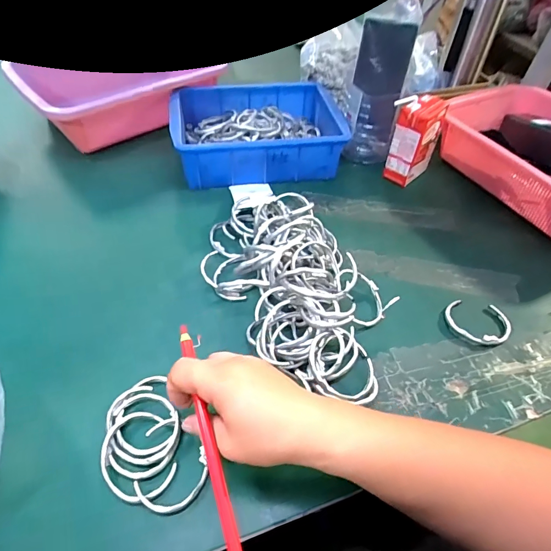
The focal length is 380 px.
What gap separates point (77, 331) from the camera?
40.6 cm

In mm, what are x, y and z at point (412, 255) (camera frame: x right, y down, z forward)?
(173, -25, 484)

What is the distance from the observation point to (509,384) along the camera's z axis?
37.1cm

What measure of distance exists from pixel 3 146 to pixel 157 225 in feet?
1.02

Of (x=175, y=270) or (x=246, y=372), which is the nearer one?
(x=246, y=372)

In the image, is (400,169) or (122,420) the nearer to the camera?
(122,420)

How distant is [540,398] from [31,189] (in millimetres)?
670

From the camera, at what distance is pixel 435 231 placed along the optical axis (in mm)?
512

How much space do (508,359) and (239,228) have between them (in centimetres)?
32.7

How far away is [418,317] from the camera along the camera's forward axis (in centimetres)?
41.8

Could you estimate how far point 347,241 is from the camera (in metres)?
0.49

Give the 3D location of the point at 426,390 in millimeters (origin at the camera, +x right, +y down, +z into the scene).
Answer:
(143, 109, 364)

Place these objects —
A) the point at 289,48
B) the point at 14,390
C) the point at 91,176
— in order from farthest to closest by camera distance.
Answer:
the point at 289,48
the point at 91,176
the point at 14,390

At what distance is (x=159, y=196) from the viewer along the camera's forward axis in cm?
54.8

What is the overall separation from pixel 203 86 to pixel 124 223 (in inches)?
10.42

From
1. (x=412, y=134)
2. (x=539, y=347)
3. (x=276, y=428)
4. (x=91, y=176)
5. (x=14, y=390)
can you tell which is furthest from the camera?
(x=91, y=176)

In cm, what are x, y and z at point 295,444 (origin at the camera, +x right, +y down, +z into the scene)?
(1.3, 11.0, 25.1)

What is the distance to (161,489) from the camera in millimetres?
298

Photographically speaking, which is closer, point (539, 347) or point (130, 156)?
point (539, 347)

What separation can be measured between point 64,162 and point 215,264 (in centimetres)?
32.6

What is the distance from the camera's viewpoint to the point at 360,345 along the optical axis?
0.38m

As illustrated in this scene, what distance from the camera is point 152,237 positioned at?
501 millimetres

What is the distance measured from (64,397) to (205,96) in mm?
477
